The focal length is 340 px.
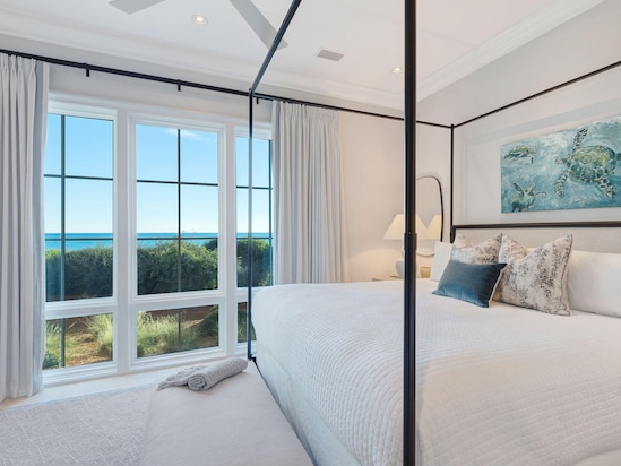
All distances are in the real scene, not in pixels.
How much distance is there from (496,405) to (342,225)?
2.64 metres

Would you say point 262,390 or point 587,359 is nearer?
point 587,359

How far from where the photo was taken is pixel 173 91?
300 centimetres

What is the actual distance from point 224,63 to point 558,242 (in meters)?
2.93

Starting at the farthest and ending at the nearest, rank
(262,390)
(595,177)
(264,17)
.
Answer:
1. (264,17)
2. (595,177)
3. (262,390)

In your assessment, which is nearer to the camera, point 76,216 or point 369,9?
point 369,9

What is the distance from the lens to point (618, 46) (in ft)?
6.58

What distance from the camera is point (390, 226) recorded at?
3.42 m

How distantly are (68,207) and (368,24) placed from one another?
2.74 metres

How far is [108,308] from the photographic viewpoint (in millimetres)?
2901

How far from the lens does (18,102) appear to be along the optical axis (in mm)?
2503

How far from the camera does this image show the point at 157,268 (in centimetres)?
310

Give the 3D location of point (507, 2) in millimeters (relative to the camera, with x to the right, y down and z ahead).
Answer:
(1318, -1538, 2236)

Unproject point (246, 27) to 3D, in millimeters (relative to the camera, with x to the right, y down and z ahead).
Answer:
(-477, -1539, 2619)

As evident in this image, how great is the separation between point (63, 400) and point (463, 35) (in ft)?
12.9

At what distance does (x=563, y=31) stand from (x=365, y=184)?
2.02 m

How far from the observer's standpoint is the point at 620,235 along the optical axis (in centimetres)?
192

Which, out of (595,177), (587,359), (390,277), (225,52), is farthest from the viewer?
(390,277)

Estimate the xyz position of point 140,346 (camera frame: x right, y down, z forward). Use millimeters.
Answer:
(-1456, 982, 3051)

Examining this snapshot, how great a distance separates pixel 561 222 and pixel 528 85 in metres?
1.09

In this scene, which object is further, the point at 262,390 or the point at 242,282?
the point at 242,282

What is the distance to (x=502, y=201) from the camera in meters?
2.69

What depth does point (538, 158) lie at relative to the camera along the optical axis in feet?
7.94
